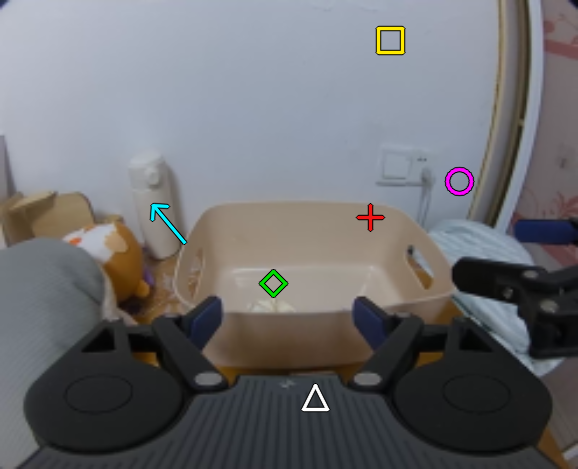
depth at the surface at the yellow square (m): 0.397
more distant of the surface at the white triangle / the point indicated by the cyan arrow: point indicated by the cyan arrow
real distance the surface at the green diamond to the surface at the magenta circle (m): 0.593
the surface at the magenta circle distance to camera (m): 0.637
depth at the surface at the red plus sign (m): 0.401
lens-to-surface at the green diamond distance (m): 0.413
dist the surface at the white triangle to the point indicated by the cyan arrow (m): 0.413
